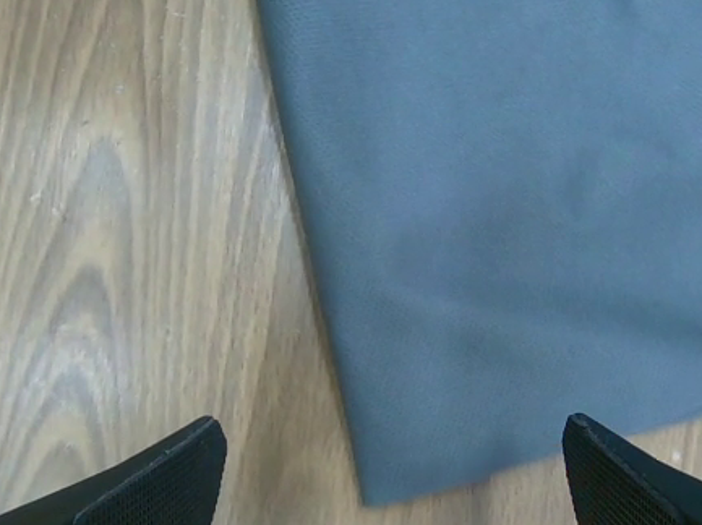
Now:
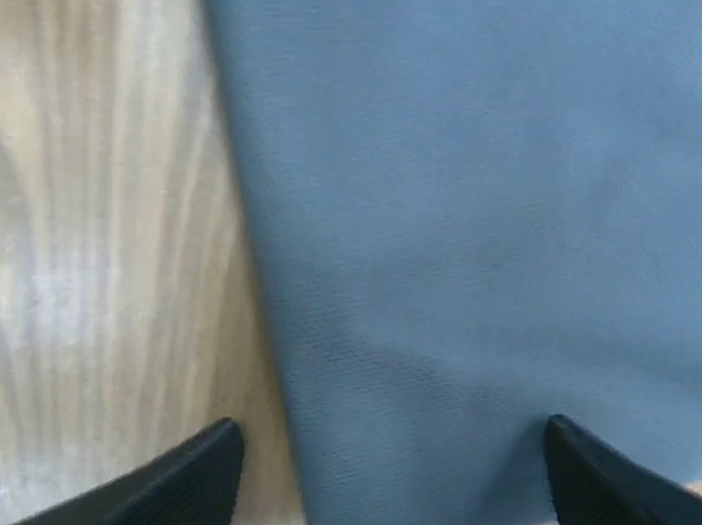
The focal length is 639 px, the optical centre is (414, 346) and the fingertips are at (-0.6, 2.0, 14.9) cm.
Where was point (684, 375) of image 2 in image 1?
[661, 326]
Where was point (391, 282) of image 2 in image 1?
[416, 252]
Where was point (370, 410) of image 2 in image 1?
[403, 357]
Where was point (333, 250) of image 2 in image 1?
[369, 227]
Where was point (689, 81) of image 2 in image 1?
[637, 93]
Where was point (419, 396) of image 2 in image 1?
[444, 344]
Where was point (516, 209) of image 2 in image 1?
[510, 194]
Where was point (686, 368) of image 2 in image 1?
[661, 321]
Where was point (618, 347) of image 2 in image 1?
[602, 304]
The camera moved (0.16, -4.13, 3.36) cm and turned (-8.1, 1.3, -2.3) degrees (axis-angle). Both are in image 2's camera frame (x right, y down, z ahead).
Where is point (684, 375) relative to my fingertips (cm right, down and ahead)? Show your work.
Match in image 1: (661, 326)
Lens distortion: small
With the camera's turn undone = (661, 326) rotated by (8.1, -1.3, 2.3) degrees = (650, 245)
Disparity in y = 245 - 375 = -130 px
Pixels from centre = 245 - 346 = -101 px
Depth = (focal length * move down - pixels from centre * move ahead) / disparity = (639 * (-4.13) - (-101) * 3.36) / (-130) = (-2639.07 - (-339.36)) / (-130) = -2299.71 / (-130) = 17.7 cm
Right of the camera = (x - centre x) * depth / focal length = (684 - 414) * 17.7 / 639 = 7.5 cm
Down from the camera = (y - centre y) * depth / focal length = (375 - 346) * 17.7 / 639 = 0.8 cm
From the fingertips = (right, down, depth) - fingertips = (7.5, 0.8, 17.7) - (-0.6, 2.0, 14.9) = (8.1, -1.2, 2.8) cm
Between the fingers? no
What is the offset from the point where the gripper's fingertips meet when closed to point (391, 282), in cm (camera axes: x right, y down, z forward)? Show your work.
Match in image 1: (416, 252)
Lens distortion: small
With the camera's turn undone = (416, 252) rotated by (8.1, -1.3, 2.3) degrees = (407, 157)
Disparity in y = 157 - 282 = -125 px
Pixels from centre = 157 - 346 = -189 px
Depth = (focal length * move down - pixels from centre * move ahead) / disparity = (639 * (-4.13) - (-189) * 3.36) / (-125) = (-2639.07 - (-635.04)) / (-125) = -2004.03 / (-125) = 16.0 cm
Right of the camera = (x - centre x) * depth / focal length = (391 - 414) * 16.0 / 639 = -0.6 cm
Down from the camera = (y - centre y) * depth / focal length = (282 - 346) * 16.0 / 639 = -1.6 cm
From the fingertips = (right, down, depth) - fingertips = (-0.6, -1.6, 16.0) - (-0.6, 2.0, 14.9) = (0.0, -3.6, 1.1) cm
Between the fingers? no
